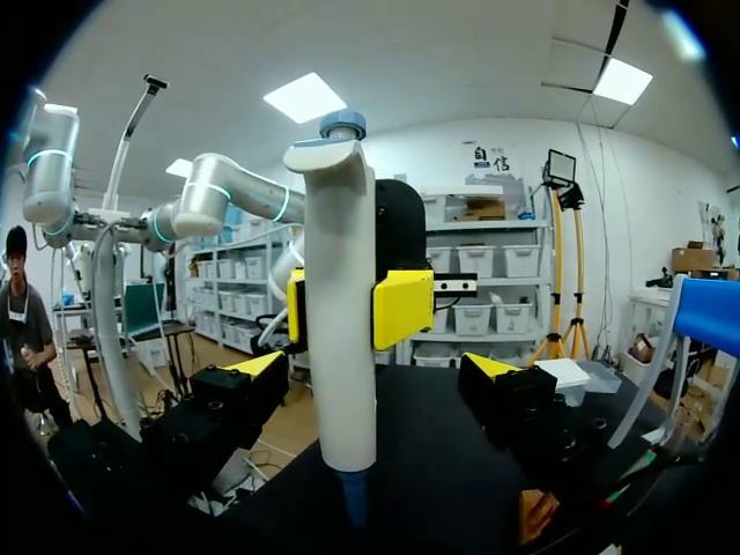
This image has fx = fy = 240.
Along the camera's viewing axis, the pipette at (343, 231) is 0.071 meters out.
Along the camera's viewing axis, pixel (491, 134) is 2.040 meters out.
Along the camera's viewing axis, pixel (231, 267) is 2.688 meters out.
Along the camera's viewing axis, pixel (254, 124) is 2.147 meters out.
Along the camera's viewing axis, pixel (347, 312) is 0.071 meters out.
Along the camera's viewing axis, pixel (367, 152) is 2.551 meters out.
